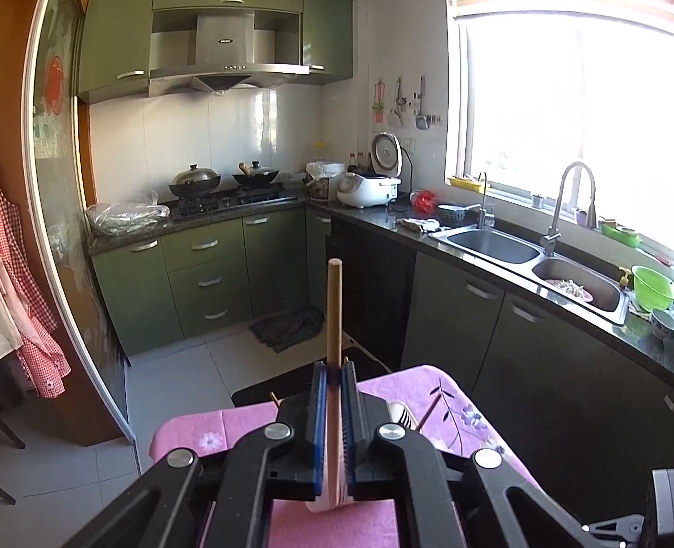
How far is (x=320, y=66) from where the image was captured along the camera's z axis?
1668mm

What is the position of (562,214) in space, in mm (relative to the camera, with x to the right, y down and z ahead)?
(1015, -290, 1105)

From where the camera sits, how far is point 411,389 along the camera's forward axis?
565 mm

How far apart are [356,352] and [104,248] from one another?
4.878 feet

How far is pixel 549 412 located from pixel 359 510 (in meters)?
0.799

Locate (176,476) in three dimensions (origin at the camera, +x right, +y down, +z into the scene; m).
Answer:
(-0.038, 0.047, 0.054)

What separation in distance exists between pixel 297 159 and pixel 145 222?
4.098 ft

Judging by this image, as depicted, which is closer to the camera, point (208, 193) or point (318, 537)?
point (318, 537)

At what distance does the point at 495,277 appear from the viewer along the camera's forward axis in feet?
2.905

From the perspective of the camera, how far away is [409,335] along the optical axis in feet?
4.296

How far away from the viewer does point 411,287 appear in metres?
1.229

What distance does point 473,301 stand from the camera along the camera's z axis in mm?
982

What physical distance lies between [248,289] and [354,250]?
732 millimetres

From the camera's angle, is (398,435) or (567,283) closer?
(398,435)

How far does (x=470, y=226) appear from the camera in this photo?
4.423 feet

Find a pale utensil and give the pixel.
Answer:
(335, 313)

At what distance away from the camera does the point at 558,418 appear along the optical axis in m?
0.728

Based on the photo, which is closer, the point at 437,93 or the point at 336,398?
the point at 336,398
